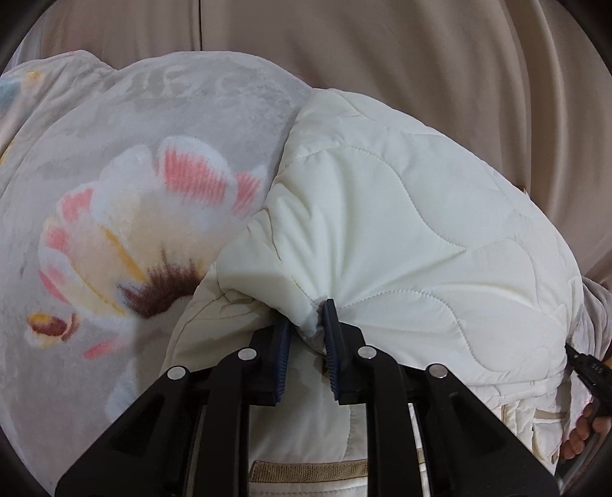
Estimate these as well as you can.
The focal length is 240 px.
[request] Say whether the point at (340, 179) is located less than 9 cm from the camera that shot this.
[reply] no
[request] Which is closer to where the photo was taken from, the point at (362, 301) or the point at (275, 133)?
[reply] point at (362, 301)
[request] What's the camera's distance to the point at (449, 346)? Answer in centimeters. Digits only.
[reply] 13.8
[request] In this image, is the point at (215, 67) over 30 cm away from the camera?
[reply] no
